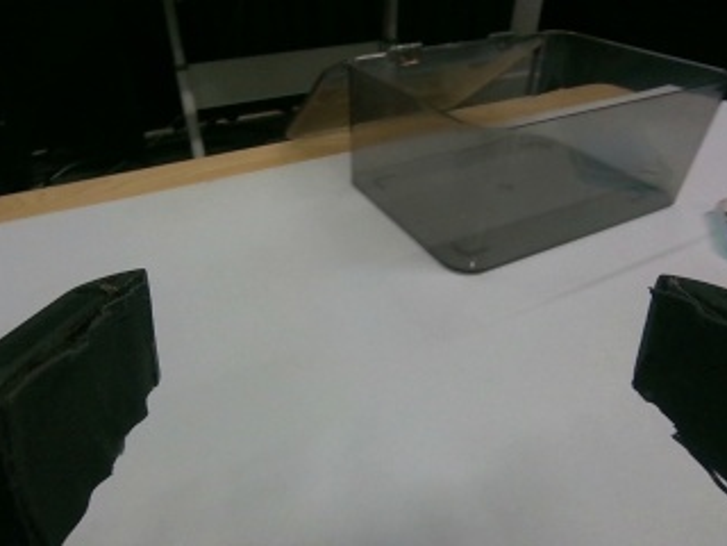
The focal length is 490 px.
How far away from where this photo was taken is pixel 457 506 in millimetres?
202

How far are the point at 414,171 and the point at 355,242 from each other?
65mm

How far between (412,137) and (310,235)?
10.1cm

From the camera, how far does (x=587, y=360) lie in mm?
266

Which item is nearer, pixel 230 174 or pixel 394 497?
pixel 394 497

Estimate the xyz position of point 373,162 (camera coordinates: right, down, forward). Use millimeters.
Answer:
(7, -83, 374)

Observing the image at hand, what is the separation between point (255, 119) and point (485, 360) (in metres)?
2.14

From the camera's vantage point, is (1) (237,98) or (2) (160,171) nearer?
(2) (160,171)

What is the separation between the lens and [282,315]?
0.957ft

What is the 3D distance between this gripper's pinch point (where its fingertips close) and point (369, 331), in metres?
0.17

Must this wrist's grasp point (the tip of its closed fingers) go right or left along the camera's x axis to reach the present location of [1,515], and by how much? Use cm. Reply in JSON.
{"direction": "left", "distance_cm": 4.9}

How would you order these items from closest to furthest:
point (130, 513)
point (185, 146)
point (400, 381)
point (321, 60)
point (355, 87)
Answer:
1. point (130, 513)
2. point (400, 381)
3. point (355, 87)
4. point (321, 60)
5. point (185, 146)

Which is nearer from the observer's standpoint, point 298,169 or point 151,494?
point 151,494

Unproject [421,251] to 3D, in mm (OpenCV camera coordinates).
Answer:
(40, -15, 343)

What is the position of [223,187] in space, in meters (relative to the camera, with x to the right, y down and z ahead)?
(-0.119, -0.072, 0.415)

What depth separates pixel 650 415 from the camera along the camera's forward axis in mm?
238

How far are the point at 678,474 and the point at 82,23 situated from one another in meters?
1.70

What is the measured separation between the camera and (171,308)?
29.5cm

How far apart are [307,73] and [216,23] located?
0.35 m

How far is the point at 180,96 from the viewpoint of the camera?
1.61 metres

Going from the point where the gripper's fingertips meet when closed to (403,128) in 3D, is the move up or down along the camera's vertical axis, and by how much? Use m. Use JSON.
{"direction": "up", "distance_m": 0.102}

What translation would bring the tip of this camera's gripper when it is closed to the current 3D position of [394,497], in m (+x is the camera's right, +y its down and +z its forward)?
(0.006, 0.085, 0.090)

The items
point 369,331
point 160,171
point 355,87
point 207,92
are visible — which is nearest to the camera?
point 369,331

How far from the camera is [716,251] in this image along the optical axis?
1.147ft

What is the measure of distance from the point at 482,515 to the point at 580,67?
40.5 centimetres

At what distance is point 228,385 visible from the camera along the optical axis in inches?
9.82

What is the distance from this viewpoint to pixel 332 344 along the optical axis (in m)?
0.27
